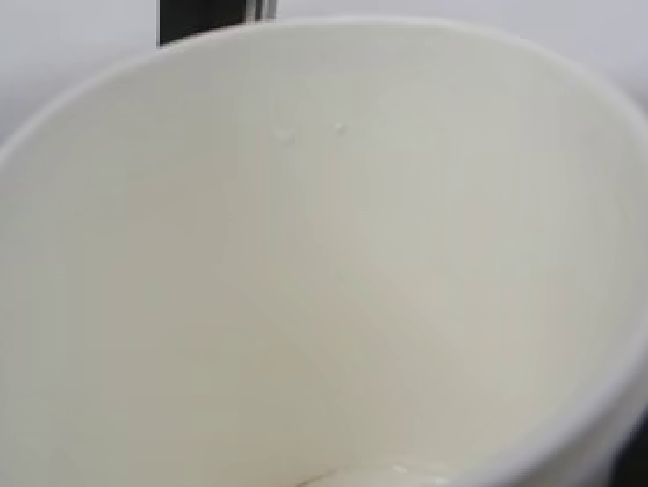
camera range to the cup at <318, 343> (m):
0.138
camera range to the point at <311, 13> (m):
0.455
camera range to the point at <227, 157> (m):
0.119
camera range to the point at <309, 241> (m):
0.128
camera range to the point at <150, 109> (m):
0.112
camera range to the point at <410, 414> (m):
0.145
